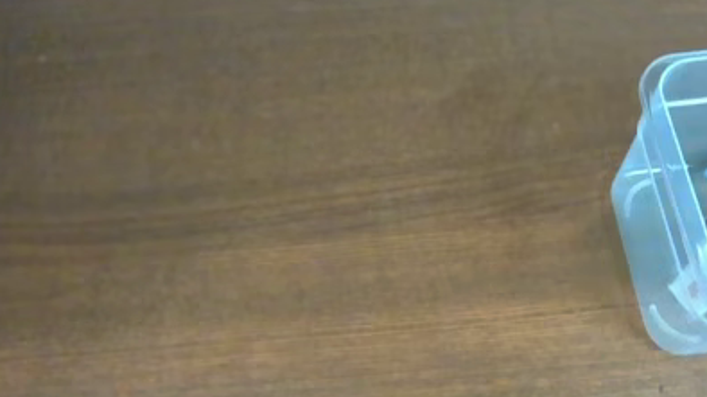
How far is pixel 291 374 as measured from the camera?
0.310 m

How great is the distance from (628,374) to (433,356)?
10.5 cm

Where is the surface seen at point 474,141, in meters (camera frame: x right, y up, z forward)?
(0.076, 0.036, 0.362)

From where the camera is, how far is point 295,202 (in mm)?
357

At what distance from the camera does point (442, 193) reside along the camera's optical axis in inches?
13.71

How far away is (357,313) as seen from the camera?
0.320 meters

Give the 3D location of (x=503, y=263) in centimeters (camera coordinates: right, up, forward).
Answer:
(8.6, -3.7, 32.4)

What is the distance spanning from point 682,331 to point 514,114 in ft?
0.546

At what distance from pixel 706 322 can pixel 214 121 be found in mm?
305

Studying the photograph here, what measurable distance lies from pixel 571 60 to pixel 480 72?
0.063 meters

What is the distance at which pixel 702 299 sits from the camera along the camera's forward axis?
22.5 cm

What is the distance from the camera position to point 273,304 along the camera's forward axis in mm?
329

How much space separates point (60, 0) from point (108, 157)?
0.466 feet

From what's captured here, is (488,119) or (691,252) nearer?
(691,252)

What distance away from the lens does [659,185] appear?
0.248m

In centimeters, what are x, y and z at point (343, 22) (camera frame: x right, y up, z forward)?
(-0.5, 12.1, 41.7)

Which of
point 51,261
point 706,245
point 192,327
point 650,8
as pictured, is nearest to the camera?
point 706,245

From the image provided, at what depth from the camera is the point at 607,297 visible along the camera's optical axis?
30.8 cm

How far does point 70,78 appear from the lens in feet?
1.371

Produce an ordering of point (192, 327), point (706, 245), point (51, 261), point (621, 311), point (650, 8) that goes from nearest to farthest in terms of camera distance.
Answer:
point (706, 245) → point (621, 311) → point (192, 327) → point (51, 261) → point (650, 8)

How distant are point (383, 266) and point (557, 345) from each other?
0.106 m

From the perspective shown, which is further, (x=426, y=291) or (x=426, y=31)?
(x=426, y=31)

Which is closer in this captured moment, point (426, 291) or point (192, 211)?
point (426, 291)
